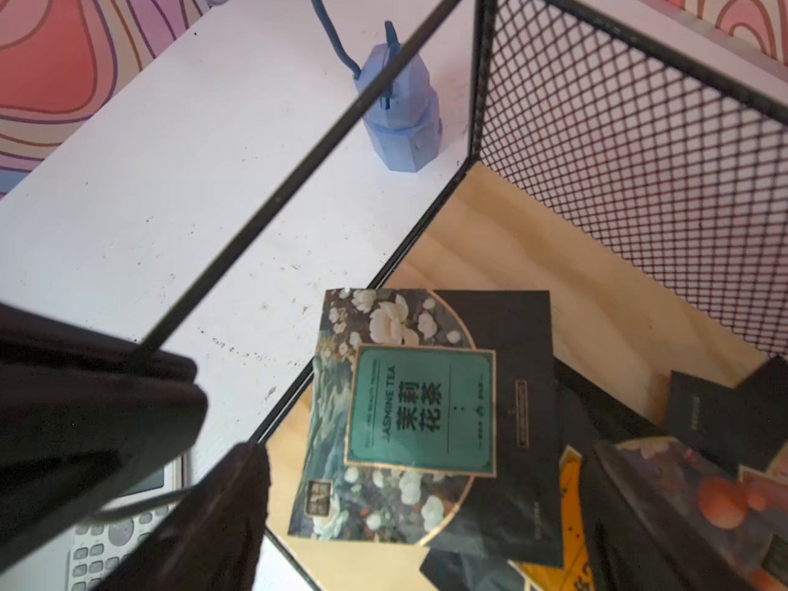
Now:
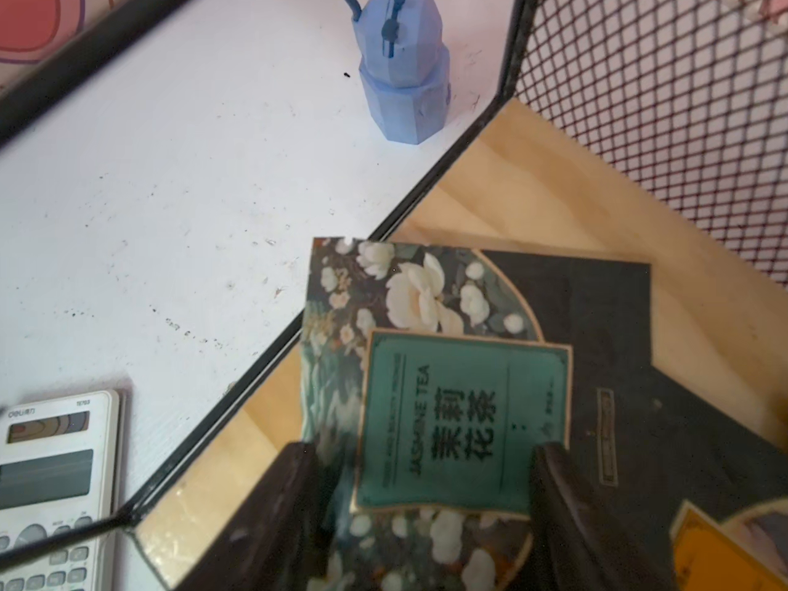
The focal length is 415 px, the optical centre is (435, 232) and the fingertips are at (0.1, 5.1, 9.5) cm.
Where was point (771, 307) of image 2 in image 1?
[663, 306]
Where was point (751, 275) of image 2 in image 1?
[650, 284]
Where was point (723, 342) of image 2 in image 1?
[629, 335]
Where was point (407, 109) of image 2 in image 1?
[404, 146]
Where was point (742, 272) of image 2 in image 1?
[643, 282]
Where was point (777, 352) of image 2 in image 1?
[667, 339]
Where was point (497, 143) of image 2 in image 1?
[467, 197]
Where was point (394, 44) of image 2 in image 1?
[389, 99]
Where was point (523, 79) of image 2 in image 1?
[484, 149]
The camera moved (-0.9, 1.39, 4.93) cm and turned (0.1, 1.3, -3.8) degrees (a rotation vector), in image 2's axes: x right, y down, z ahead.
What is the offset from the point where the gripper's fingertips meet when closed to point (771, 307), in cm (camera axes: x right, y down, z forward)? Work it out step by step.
In image 1: (663, 306)
Lens distortion: small
Corrected for the turn = (663, 306) rotated by (-0.1, -1.3, 3.8) degrees = (646, 320)
Shift in x = 646 − 771 = -125 px
Pixels from centre = 646 − 435 = 211 px
Depth = (focal length × move right − pixels from centre × move ahead) ÷ shift = (415 × (-0.9) − 211 × 4.93) ÷ (-125) = (-373.5 − 1040.23) ÷ (-125) = -1413.73 ÷ (-125) = 11.3 cm
Right of the camera ≈ 9.2 cm
Down from the camera ≈ 1.9 cm
From the fingertips = (right, down, depth) − fingertips = (9.2, 1.9, 11.3) − (0.1, 5.1, 9.5) = (9.1, -3.2, 1.8) cm
Would closing now pinch that exact spot? no
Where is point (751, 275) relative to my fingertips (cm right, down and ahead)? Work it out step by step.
In image 1: (650, 284)
Lens distortion: small
Corrected for the turn = (650, 284) rotated by (-0.1, -1.3, 3.8) degrees = (634, 298)
Shift in x = 634 − 751 = -117 px
Pixels from centre = 634 − 435 = 199 px
Depth = (focal length × move right − pixels from centre × move ahead) ÷ shift = (415 × (-0.9) − 199 × 4.93) ÷ (-117) = (-373.5 − 981.07) ÷ (-117) = -1354.57 ÷ (-117) = 11.6 cm
Right of the camera = (x − centre x) × depth ÷ focal length = (751 − 435) × 11.6 ÷ 415 = 8.8 cm
Down from the camera = (y − centre y) × depth ÷ focal length = (275 − 232) × 11.6 ÷ 415 = 1.2 cm
From the fingertips = (right, down, depth) − fingertips = (8.8, 1.2, 11.6) − (0.1, 5.1, 9.5) = (8.7, -3.9, 2.1) cm
Would closing now pinch that exact spot? no
